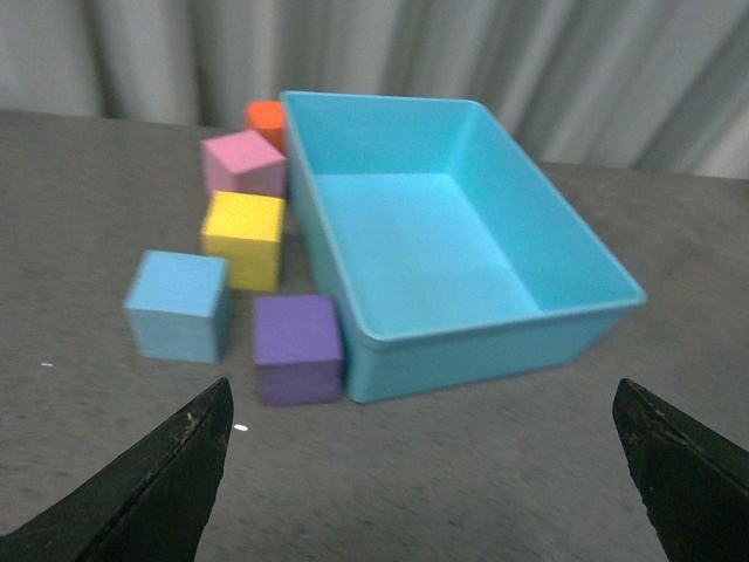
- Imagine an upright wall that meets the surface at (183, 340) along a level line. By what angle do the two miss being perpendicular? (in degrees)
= 90
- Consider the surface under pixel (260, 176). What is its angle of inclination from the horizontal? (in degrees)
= 88
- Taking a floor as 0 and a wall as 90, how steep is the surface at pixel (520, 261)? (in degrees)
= 87
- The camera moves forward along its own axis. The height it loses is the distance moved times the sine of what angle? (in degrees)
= 45
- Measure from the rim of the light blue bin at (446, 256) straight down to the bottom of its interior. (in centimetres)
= 9.7
